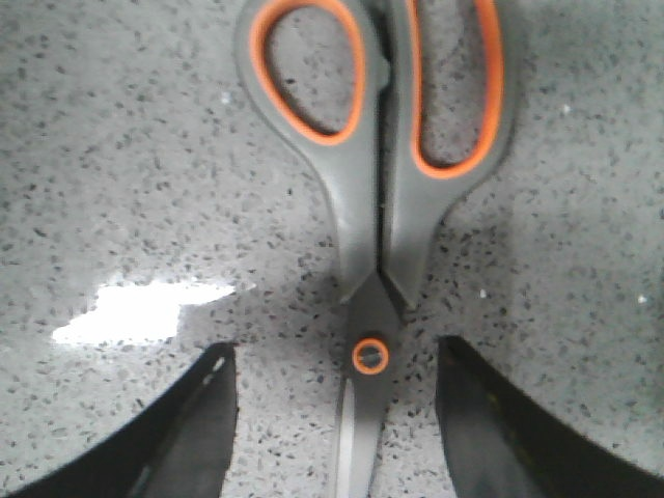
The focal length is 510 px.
Query: I want to know how far the spot at column 601, row 416 is from the camera. Use inches.
Result: 6.3 inches
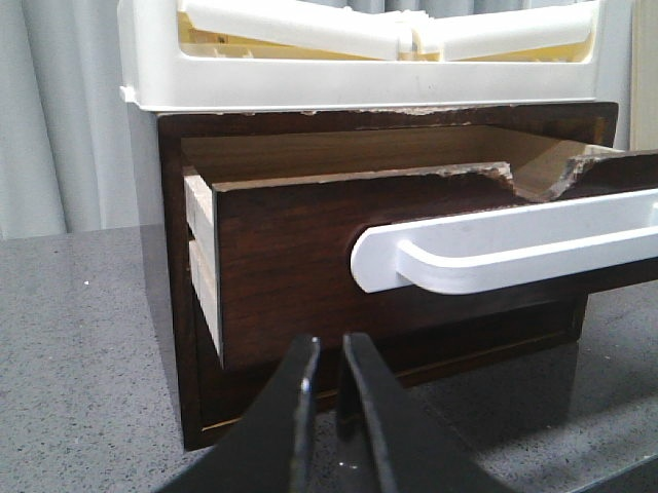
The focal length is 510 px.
Query: I want to know how far the spot at column 637, row 321 is from the camera. Use inches.
Result: 18.9 inches
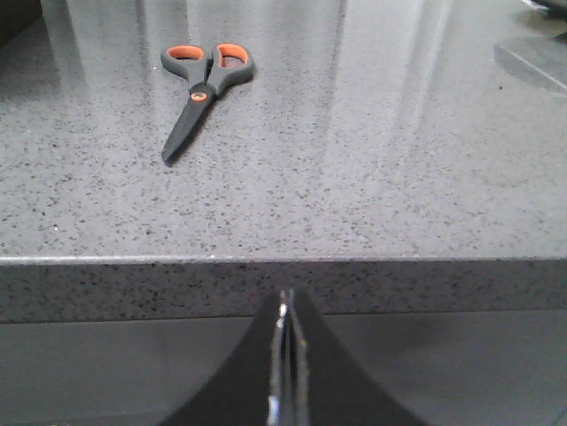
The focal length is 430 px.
Query: I want to know how far the spot at column 24, row 235 is from the camera. Use inches.
Result: 7.7 inches
